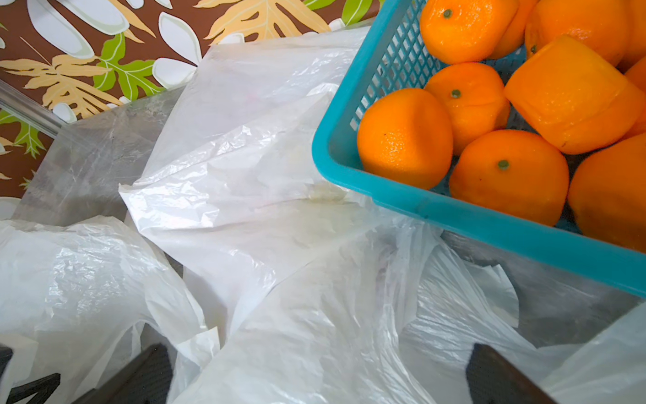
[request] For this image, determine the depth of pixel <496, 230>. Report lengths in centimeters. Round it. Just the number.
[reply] 16
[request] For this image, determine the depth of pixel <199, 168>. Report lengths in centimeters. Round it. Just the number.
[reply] 28
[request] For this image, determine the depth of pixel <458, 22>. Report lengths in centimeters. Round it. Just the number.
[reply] 24
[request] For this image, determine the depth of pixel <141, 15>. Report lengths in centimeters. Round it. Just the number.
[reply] 49
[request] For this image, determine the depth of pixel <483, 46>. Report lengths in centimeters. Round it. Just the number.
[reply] 25
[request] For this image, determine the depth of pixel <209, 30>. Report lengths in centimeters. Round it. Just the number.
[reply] 50
